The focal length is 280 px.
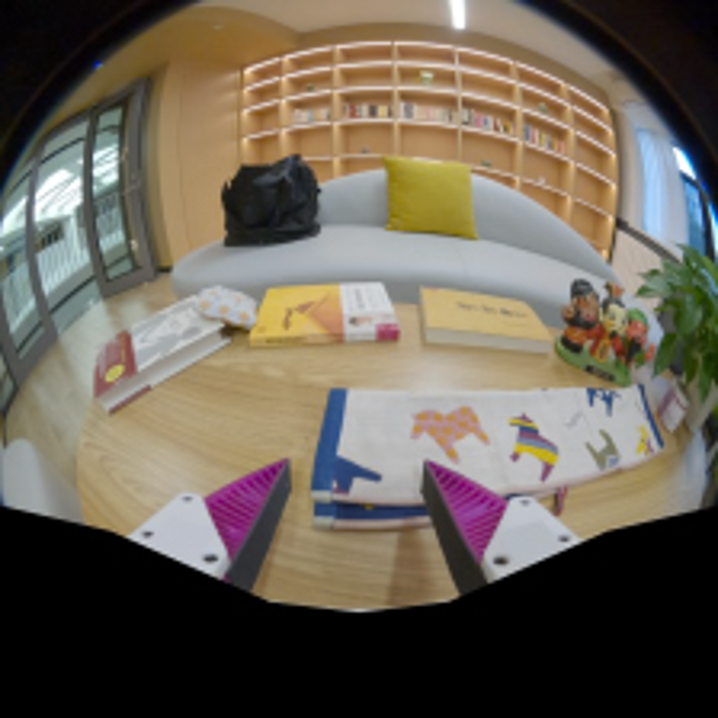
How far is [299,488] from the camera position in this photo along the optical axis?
211 millimetres

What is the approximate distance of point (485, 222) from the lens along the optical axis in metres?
1.109

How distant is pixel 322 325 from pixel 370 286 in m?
0.138

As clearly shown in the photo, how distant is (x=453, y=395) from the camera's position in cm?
28.8

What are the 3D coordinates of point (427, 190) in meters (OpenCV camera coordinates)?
(0.292, -0.714, 1.017)

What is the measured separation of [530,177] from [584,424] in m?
2.789

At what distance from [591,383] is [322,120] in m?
2.964

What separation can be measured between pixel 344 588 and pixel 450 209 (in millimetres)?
1264

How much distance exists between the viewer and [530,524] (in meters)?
0.075

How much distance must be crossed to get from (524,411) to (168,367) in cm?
43.5

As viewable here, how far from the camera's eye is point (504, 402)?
0.279 m

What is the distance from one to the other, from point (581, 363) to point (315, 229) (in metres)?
0.988

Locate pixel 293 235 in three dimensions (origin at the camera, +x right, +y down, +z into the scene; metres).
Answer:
(-0.239, -0.443, 0.928)

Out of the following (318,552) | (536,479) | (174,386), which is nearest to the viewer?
(318,552)

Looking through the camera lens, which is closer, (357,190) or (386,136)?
(357,190)

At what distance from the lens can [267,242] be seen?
2.980 ft

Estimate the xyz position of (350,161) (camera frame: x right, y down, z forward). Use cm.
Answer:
(-8.1, -188.5, 221.1)

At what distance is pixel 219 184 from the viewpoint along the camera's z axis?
6.647ft

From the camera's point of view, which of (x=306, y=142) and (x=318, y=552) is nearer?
(x=318, y=552)

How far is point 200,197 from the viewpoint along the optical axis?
1.883 meters

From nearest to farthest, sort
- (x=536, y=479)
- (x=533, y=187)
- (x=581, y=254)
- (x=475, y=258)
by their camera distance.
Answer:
1. (x=536, y=479)
2. (x=475, y=258)
3. (x=581, y=254)
4. (x=533, y=187)

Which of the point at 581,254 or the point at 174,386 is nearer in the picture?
the point at 174,386

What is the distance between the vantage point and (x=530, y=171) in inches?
71.69
